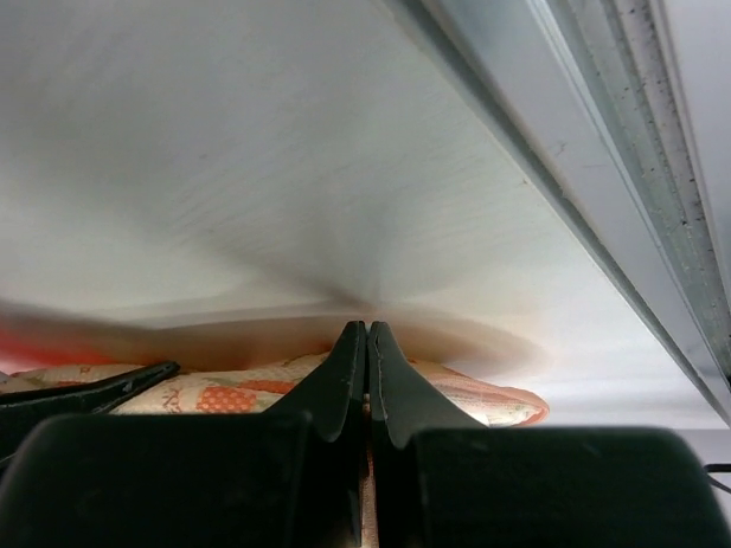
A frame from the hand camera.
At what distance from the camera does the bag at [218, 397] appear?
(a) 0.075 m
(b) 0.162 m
(b) 0.162 m

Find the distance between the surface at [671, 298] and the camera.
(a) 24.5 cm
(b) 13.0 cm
(b) 13.0 cm

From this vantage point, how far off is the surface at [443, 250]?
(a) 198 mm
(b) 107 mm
(b) 107 mm

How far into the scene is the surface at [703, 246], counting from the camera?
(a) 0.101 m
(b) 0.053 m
(a) 0.101 m

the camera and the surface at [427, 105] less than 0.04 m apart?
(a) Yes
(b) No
(b) No

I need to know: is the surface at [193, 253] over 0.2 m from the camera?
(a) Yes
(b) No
(b) No

